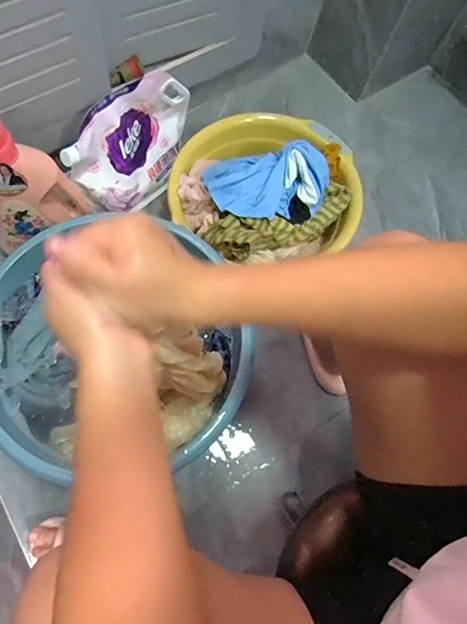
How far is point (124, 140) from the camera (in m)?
0.764
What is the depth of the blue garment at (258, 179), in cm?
71.5
